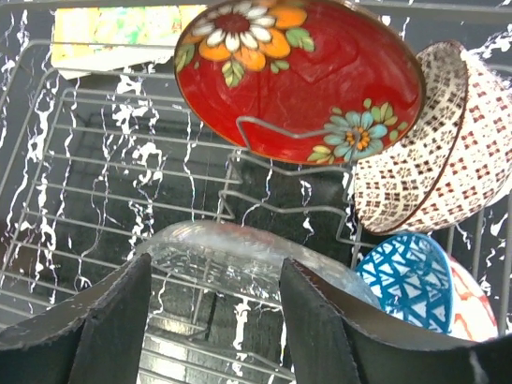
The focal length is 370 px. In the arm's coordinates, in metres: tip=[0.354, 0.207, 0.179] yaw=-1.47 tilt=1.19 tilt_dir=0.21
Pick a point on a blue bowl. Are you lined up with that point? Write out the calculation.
Blue bowl: at (406, 270)
Spot straight below the gripper: (265, 298)
Gap right in the picture ~ 0.098 m
Gap up in the picture ~ 0.010 m
Picture right, in the arm's axes = (cos(yaw), sin(yaw)) = (cos(-1.47), sin(-1.47)) = (0.101, -0.995)
Picture up, in the arm's axes = (-sin(yaw), cos(yaw)) = (0.995, 0.101)
Move = gap right * picture right + gap up * picture up = 0.098 * (0.101, -0.995) + 0.010 * (0.995, 0.101) = (0.020, -0.097) m
Goal = tip + move = (0.354, 0.207) + (0.020, -0.097) = (0.374, 0.110) m
Length of the move = sqrt(0.020**2 + (-0.097)**2) = 0.099 m
Lined up (within 0.02 m)? 0.099 >= 0.02, so no
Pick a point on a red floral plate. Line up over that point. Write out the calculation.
Red floral plate: at (304, 64)
Spot straight below the gripper: (265, 298)
Gap right in the picture ~ 0.045 m
Gap up in the picture ~ 0.129 m
Picture right, in the arm's axes = (cos(yaw), sin(yaw)) = (cos(-1.47), sin(-1.47)) = (0.101, -0.995)
Picture up, in the arm's axes = (-sin(yaw), cos(yaw)) = (0.995, 0.101)
Move = gap right * picture right + gap up * picture up = 0.045 * (0.101, -0.995) + 0.129 * (0.995, 0.101) = (0.133, -0.032) m
Goal = tip + move = (0.354, 0.207) + (0.133, -0.032) = (0.487, 0.175) m
Length of the move = sqrt(0.133**2 + (-0.032)**2) = 0.137 m
Lined up to begin with (within 0.02 m)? 0.137 >= 0.02, so no
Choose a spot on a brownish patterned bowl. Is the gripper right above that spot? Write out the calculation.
Brownish patterned bowl: at (446, 170)
Spot straight below the gripper: (265, 298)
Gap right in the picture ~ 0.105 m
Gap up in the picture ~ 0.046 m
Picture right, in the arm's axes = (cos(yaw), sin(yaw)) = (cos(-1.47), sin(-1.47)) = (0.101, -0.995)
Picture up, in the arm's axes = (-sin(yaw), cos(yaw)) = (0.995, 0.101)
Move = gap right * picture right + gap up * picture up = 0.105 * (0.101, -0.995) + 0.046 * (0.995, 0.101) = (0.056, -0.100) m
Goal = tip + move = (0.354, 0.207) + (0.056, -0.100) = (0.410, 0.107) m
Length of the move = sqrt(0.056**2 + (-0.100)**2) = 0.115 m
Lined up (within 0.02 m)? 0.115 >= 0.02, so no
